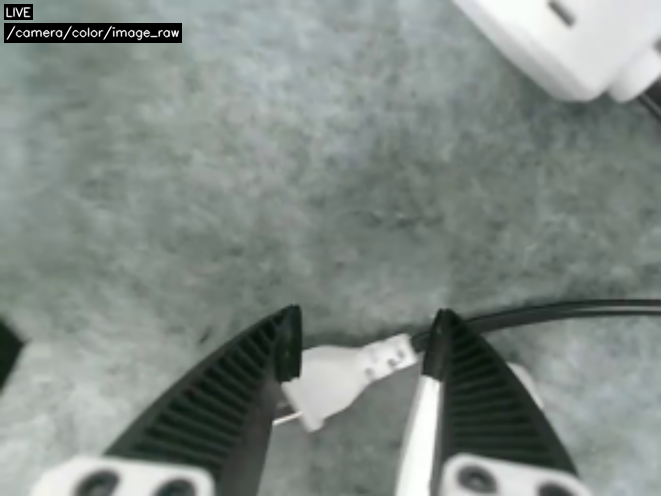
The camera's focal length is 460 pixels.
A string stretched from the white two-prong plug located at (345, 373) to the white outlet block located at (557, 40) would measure 0.100 m.
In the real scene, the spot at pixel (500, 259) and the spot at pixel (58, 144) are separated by 0.134 m, point to point.
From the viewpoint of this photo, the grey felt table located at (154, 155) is 0.136 m away.
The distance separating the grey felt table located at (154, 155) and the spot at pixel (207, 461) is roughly 0.090 m.
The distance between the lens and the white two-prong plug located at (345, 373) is 0.139 m.
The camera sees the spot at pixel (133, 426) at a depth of 0.083 m.
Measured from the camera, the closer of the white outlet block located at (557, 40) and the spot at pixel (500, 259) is the white outlet block located at (557, 40).
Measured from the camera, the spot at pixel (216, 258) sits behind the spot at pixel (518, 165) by 0.022 m.
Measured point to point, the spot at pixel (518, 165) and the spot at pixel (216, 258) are 0.090 m apart.
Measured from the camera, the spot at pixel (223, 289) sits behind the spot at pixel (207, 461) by 0.065 m.
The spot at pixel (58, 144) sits 0.140 m from the camera.
